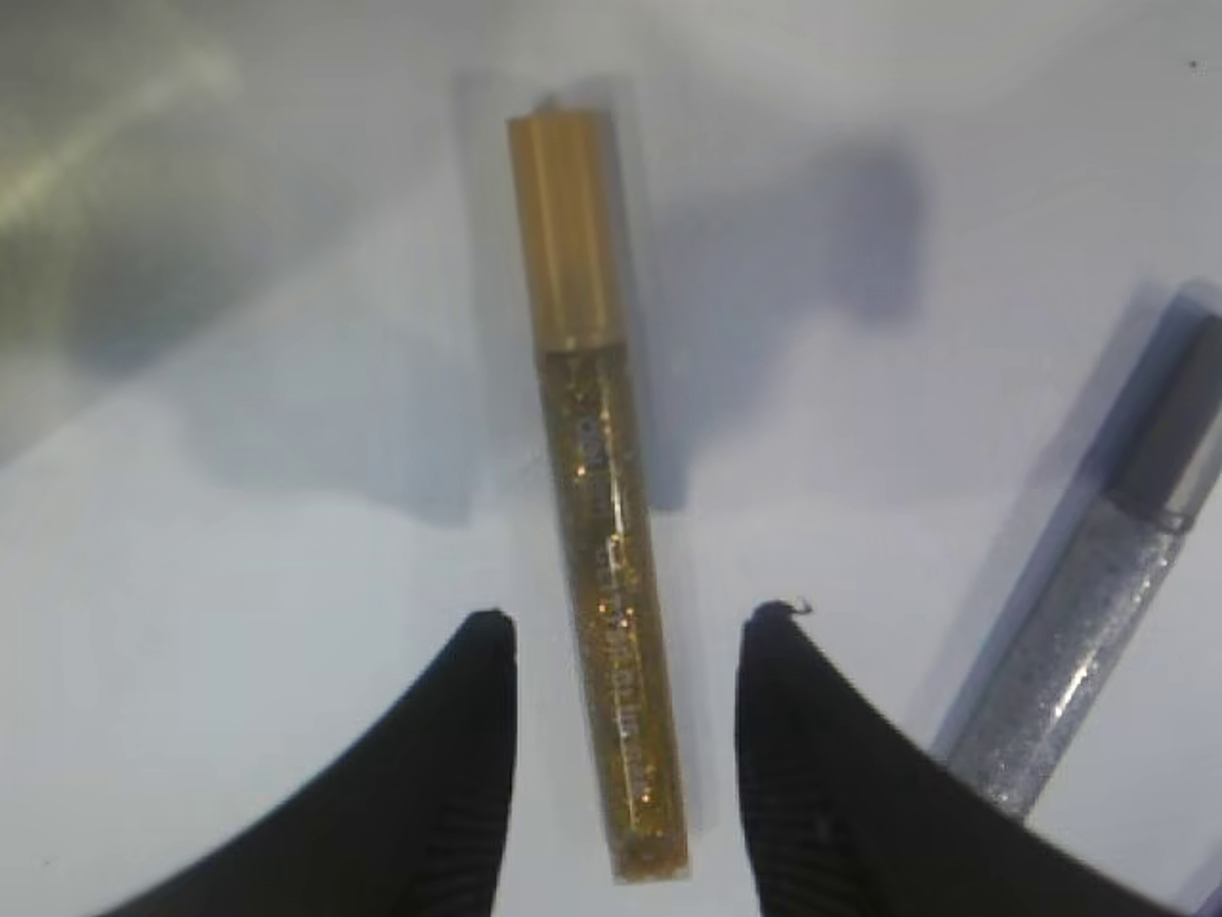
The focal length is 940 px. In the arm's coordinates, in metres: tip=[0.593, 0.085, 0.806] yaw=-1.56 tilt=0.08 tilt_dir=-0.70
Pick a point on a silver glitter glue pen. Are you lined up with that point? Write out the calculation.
Silver glitter glue pen: at (1037, 698)
Where the gripper would land: (614, 559)
Gap right in the image ~ 0.074 m
Gap up in the image ~ -0.027 m
Image right, in the arm's axes = (cos(yaw), sin(yaw)) = (cos(-1.56), sin(-1.56)) = (0.011, -1.000)
Image up, in the arm's axes = (-sin(yaw), cos(yaw)) = (1.000, 0.011)
Move = gap right * image right + gap up * image up = 0.074 * (0.011, -1.000) + (-0.027) * (1.000, 0.011) = (-0.026, -0.074) m
Target = tip + move = (0.593, 0.085) + (-0.026, -0.074) = (0.567, 0.011) m
Length of the move = sqrt((-0.026)**2 + (-0.074)**2) = 0.078 m
Lined up (within 0.02 m)? 0.078 >= 0.02, so no
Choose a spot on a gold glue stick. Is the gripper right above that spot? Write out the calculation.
Gold glue stick: at (558, 161)
Where the gripper would land: (614, 559)
Gap right in the image ~ -0.009 m
Gap up in the image ~ 0.062 m
Image right, in the arm's axes = (cos(yaw), sin(yaw)) = (cos(-1.56), sin(-1.56)) = (0.011, -1.000)
Image up, in the arm's axes = (-sin(yaw), cos(yaw)) = (1.000, 0.011)
Move = gap right * image right + gap up * image up = -0.009 * (0.011, -1.000) + 0.062 * (1.000, 0.011) = (0.062, 0.010) m
Target = tip + move = (0.593, 0.085) + (0.062, 0.010) = (0.655, 0.095) m
Length of the move = sqrt(0.062**2 + 0.010**2) = 0.063 m
Lined up (within 0.02 m)? 0.063 >= 0.02, so no
